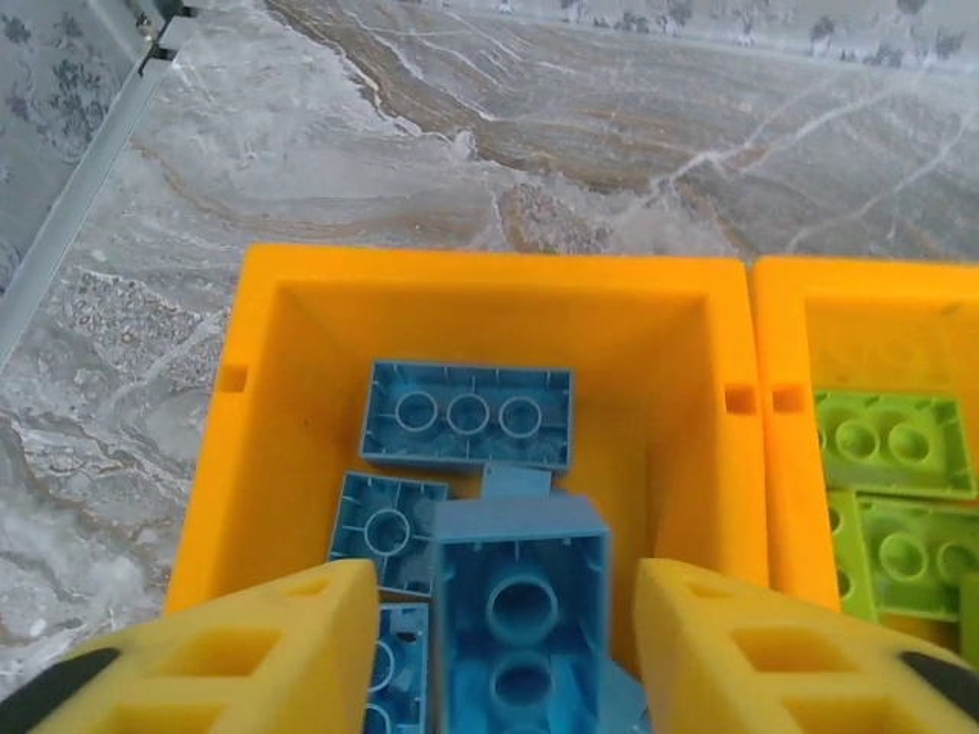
Depth comparison of the orange bin @ (x=650, y=332) and the small blue plastic brick @ (x=444, y=416): the farther is the small blue plastic brick.
Along its longest axis, the small blue plastic brick @ (x=444, y=416) measures 6.2 cm.
The true width of the small blue plastic brick @ (x=444, y=416) is 3.1 cm.
A string stretched from the orange bin @ (x=650, y=332) to the lime green lego @ (x=898, y=444) would measure 9.7 cm.
From the look of it, the lime green lego @ (x=898, y=444) is 18.4 cm from the camera.
